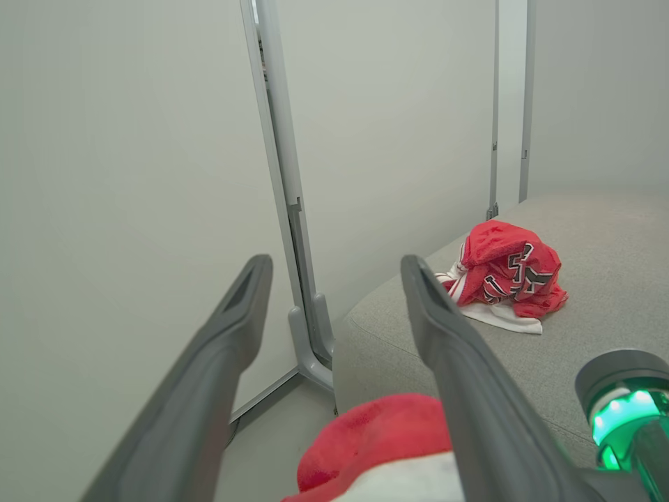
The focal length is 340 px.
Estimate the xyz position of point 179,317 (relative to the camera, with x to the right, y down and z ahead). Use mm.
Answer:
(-288, 124, 647)

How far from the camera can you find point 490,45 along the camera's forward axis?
1.213 m

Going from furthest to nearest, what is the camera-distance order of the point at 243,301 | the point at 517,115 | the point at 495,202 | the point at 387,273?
1. the point at 495,202
2. the point at 517,115
3. the point at 387,273
4. the point at 243,301

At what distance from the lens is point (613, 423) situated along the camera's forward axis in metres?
0.128

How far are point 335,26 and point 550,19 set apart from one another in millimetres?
800

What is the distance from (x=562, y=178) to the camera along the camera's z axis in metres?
1.181

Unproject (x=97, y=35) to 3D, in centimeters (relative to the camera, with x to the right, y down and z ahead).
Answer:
(-34.4, -31.2, 48.0)

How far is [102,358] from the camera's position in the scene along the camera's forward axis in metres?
0.568

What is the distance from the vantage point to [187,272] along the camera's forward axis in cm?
64.2

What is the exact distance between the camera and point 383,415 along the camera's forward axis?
12.9 centimetres

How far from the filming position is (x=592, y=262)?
57.7cm

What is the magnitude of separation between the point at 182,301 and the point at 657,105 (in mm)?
1352

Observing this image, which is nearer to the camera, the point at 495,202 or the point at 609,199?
the point at 609,199

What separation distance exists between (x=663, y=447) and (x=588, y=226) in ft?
2.606

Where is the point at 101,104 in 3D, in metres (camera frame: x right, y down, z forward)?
(-0.347, -0.218, 0.502)

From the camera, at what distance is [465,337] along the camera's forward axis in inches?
2.62

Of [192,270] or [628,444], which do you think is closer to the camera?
[628,444]

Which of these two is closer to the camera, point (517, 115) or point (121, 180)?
point (121, 180)

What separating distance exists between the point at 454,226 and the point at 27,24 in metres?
1.254

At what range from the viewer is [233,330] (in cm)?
7.8

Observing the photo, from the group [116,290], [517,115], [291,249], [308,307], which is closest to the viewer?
[116,290]

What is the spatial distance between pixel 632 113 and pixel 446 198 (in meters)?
0.606

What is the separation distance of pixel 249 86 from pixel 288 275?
16.26 inches
